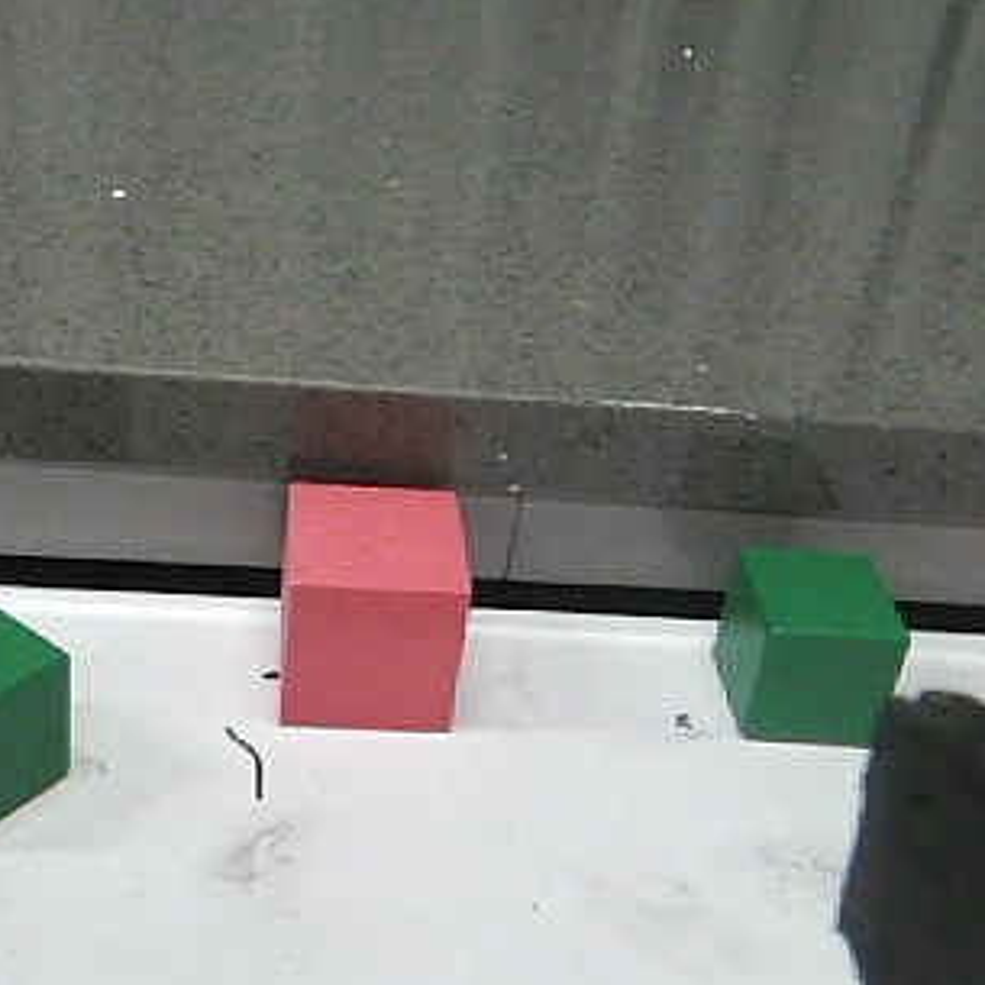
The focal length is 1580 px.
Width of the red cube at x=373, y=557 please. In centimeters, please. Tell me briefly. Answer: The breadth of the red cube at x=373, y=557 is about 6 centimeters.
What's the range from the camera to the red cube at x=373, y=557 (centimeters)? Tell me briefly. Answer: Along the camera's viewing axis, the red cube at x=373, y=557 is 52 centimeters out.
